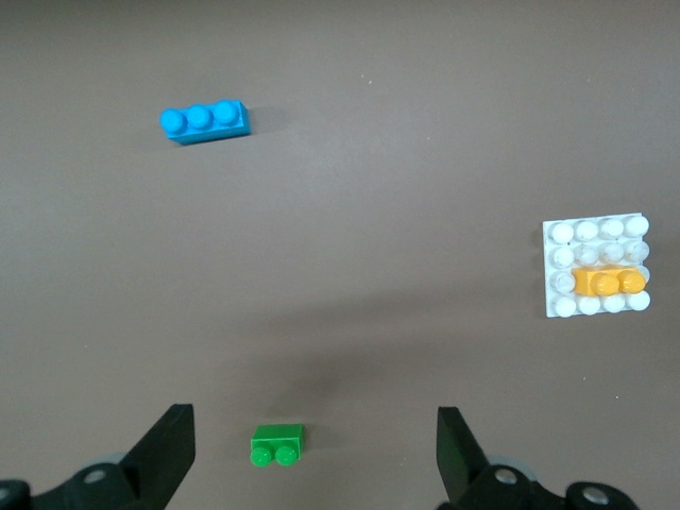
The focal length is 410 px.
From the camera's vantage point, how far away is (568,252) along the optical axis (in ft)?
1.700

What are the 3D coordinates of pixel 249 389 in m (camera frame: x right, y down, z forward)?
(-0.128, 0.177, 0.559)

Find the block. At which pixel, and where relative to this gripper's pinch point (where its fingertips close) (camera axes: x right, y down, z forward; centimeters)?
(607,283), offset (32.4, -3.4, 32.2)

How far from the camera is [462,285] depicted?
54.6 cm

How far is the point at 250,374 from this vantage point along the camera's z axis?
55.7 centimetres

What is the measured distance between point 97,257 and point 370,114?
0.405 m

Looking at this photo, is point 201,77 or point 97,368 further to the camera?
point 97,368

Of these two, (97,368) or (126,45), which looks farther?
(97,368)

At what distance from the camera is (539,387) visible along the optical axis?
1.832 feet

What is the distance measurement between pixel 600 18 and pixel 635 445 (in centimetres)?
56.8

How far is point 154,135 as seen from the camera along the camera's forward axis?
1.732 ft

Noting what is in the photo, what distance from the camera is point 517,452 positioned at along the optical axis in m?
0.567

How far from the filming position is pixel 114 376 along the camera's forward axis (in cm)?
55.9

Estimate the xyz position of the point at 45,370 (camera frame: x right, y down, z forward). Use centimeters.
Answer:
(-40.8, 15.1, 55.8)

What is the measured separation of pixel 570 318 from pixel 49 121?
0.731 metres

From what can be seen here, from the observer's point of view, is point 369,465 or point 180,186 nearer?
point 180,186

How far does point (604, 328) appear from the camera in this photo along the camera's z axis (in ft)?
1.807

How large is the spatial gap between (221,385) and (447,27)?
1.812ft
